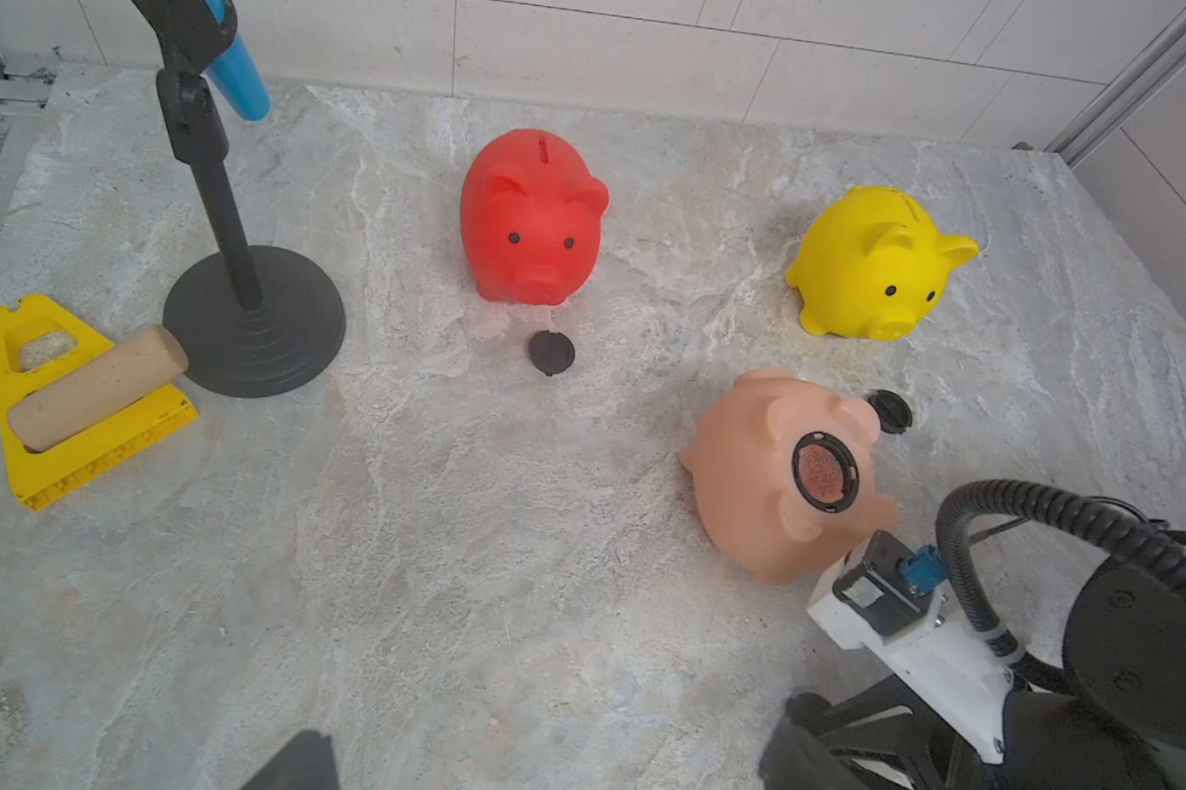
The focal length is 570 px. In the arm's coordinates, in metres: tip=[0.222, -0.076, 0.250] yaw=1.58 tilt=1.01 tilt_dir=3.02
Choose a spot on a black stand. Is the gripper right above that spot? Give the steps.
Black stand: pixel (251, 309)
Where the gripper would land: (462, 770)
Gap right in the picture: about -0.155 m
Gap up in the picture: about 0.244 m
Picture right, in the arm's axes = (cos(yaw), sin(yaw)) = (cos(1.58), sin(1.58)) = (-0.009, 1.000)
Picture up, in the arm's axes = (-sin(yaw), cos(yaw)) = (-1.000, -0.009)
Move = gap right * picture right + gap up * picture up = -0.155 * (-0.009, 1.000) + 0.244 * (-1.000, -0.009) = (-0.243, -0.157) m
Target = tip + move = (0.222, -0.076) + (-0.243, -0.157) = (-0.021, -0.233) m
Distance to move = sqrt((-0.243)^2 + (-0.157)^2) = 0.289 m
Lined up (within 0.02 m)? 0.289 >= 0.02, so no
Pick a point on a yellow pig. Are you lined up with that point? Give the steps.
Yellow pig: pixel (871, 267)
Where the gripper would land: (462, 770)
Gap right in the picture: about 0.278 m
Gap up in the picture: about 0.305 m
Picture right, in the arm's axes = (cos(yaw), sin(yaw)) = (cos(1.58), sin(1.58)) = (-0.009, 1.000)
Picture up, in the arm's axes = (-sin(yaw), cos(yaw)) = (-1.000, -0.009)
Move = gap right * picture right + gap up * picture up = 0.278 * (-0.009, 1.000) + 0.305 * (-1.000, -0.009) = (-0.308, 0.275) m
Target = tip + move = (0.222, -0.076) + (-0.308, 0.275) = (-0.086, 0.199) m
Distance to move = sqrt((-0.308)^2 + 0.275^2) = 0.413 m
Lined up (within 0.02 m)? 0.413 >= 0.02, so no
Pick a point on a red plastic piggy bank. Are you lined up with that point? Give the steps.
Red plastic piggy bank: pixel (530, 196)
Where the gripper would land: (462, 770)
Gap right in the picture: about 0.016 m
Gap up in the picture: about 0.301 m
Picture right, in the arm's axes = (cos(yaw), sin(yaw)) = (cos(1.58), sin(1.58)) = (-0.009, 1.000)
Picture up, in the arm's axes = (-sin(yaw), cos(yaw)) = (-1.000, -0.009)
Move = gap right * picture right + gap up * picture up = 0.016 * (-0.009, 1.000) + 0.301 * (-1.000, -0.009) = (-0.301, 0.013) m
Target = tip + move = (0.222, -0.076) + (-0.301, 0.013) = (-0.079, -0.063) m
Distance to move = sqrt((-0.301)^2 + 0.013^2) = 0.301 m
Lined up (within 0.02 m)? 0.301 >= 0.02, so no
